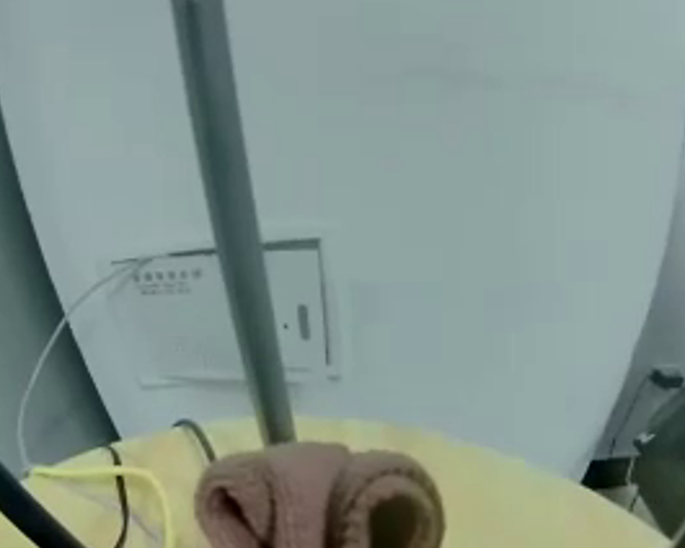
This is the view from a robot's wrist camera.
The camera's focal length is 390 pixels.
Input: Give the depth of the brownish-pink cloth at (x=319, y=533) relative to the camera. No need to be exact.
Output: 7cm
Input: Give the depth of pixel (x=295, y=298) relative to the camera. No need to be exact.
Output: 50cm
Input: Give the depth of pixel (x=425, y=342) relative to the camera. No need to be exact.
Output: 55cm
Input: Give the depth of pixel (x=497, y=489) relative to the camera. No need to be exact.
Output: 21cm
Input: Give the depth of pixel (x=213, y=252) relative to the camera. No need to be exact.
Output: 50cm
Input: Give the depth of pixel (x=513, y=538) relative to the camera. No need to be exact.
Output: 18cm
